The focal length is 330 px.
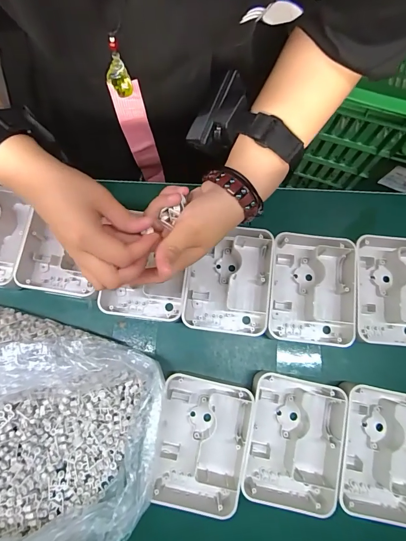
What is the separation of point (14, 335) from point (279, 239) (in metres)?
0.326

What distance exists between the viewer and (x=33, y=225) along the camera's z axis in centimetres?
40.0

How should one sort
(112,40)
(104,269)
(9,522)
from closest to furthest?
1. (112,40)
2. (104,269)
3. (9,522)

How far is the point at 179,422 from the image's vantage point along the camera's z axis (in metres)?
0.380

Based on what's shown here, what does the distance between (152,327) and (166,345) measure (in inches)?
1.12

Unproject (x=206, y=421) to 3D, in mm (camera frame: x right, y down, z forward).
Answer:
(4, 174, 381)

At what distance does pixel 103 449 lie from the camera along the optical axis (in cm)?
36.0

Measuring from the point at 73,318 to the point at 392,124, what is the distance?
489mm

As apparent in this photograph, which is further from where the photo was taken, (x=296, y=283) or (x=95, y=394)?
(x=296, y=283)

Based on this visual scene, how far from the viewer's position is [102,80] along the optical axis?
326 millimetres

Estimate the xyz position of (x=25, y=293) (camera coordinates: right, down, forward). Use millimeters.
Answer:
(-230, 29, 430)

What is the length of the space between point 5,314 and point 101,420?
0.555 feet

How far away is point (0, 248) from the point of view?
428 millimetres

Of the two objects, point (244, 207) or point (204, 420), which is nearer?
point (244, 207)

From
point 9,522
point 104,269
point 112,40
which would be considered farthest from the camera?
point 9,522

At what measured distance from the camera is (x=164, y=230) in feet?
1.026

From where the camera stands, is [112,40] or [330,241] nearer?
[112,40]

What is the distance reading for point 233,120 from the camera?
292 mm

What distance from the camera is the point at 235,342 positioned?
410mm

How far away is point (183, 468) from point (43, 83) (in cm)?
44.8

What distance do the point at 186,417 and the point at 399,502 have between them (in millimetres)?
247

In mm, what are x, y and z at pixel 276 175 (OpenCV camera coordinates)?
(65, -83, 291)

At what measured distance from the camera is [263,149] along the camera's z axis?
28.3 centimetres
